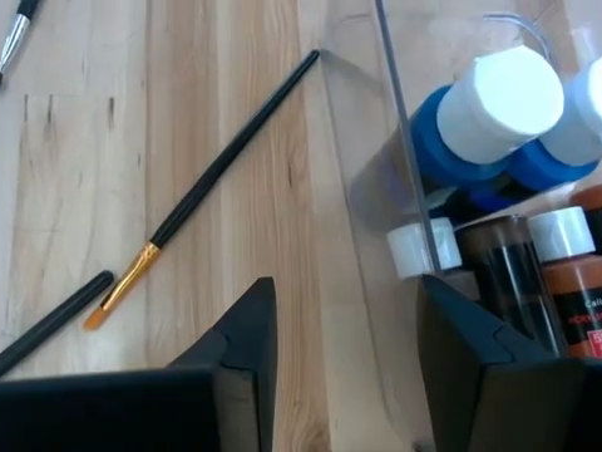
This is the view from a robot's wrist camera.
Quick one: depth of the loose paint brush located at 215,180?
a: 19.2 cm
b: 5.2 cm
c: 10.0 cm

a

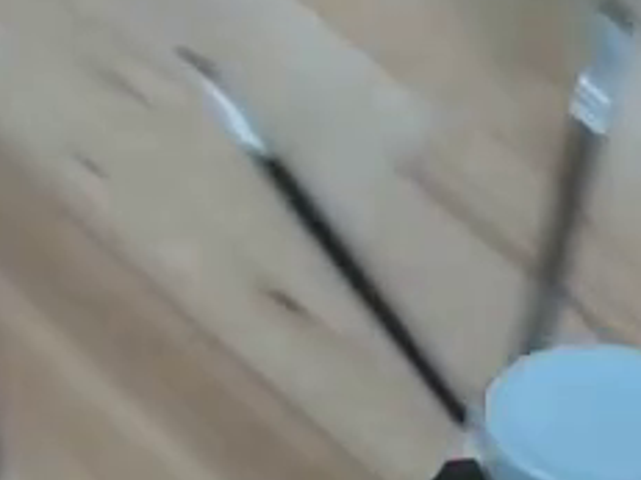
Quick one: depth of point 495,226?
a: 26.3 cm
b: 7.1 cm
c: 3.7 cm
d: 13.7 cm

a

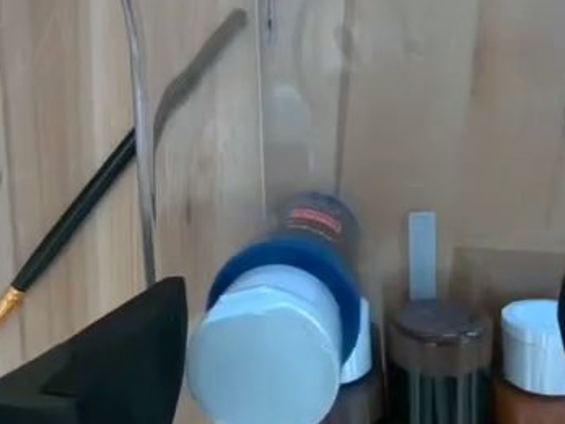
Quick one: depth of the blue paint tube located at 279,331?
a: 4.4 cm
b: 8.9 cm

b

